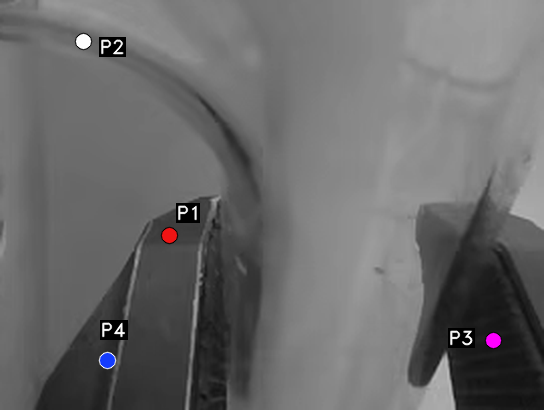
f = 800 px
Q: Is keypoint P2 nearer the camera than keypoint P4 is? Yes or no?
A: no
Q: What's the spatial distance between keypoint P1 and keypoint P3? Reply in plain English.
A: The distance is about 3.2 cm.
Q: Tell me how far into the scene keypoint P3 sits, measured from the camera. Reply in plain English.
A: About 7.6 cm.
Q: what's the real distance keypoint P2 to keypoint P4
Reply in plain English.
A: approx 3.8 cm
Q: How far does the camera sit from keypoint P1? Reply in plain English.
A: 7.9 cm from the camera.
